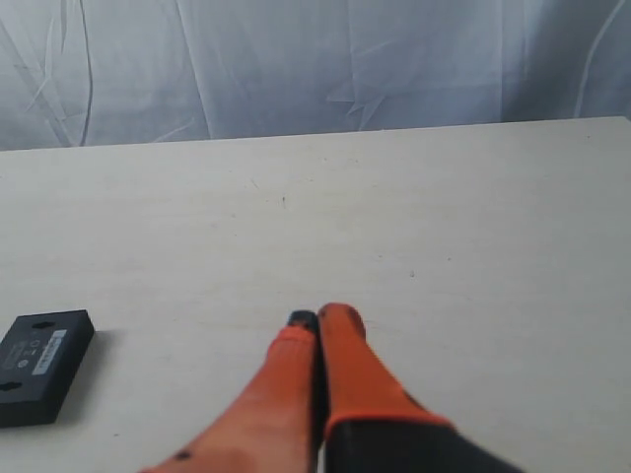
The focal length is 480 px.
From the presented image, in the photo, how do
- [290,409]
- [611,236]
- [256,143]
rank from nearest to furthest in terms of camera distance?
[290,409] → [611,236] → [256,143]

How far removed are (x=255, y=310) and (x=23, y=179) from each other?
442mm

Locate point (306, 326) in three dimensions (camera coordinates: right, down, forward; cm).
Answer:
(-0.2, 2.4, 10.6)

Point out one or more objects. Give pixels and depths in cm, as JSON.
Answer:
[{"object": "box", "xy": [42, 363], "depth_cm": 33.2}]

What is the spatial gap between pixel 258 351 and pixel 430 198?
0.854 ft

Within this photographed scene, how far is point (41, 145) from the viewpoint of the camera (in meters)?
0.888

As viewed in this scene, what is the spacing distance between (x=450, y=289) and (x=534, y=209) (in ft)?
0.506

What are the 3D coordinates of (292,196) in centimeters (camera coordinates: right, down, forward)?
(-2.5, -2.1, 54.9)

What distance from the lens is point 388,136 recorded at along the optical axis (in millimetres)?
670

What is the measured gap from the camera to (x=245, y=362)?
0.350m

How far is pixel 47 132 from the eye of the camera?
2.865 feet

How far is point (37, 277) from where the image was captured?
45.9 cm

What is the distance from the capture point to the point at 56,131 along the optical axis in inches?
34.28

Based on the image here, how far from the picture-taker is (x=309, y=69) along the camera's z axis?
2.500 ft

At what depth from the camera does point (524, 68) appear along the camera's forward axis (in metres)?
0.733

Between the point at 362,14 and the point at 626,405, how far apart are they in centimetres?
59.4

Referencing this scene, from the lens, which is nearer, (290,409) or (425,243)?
(290,409)
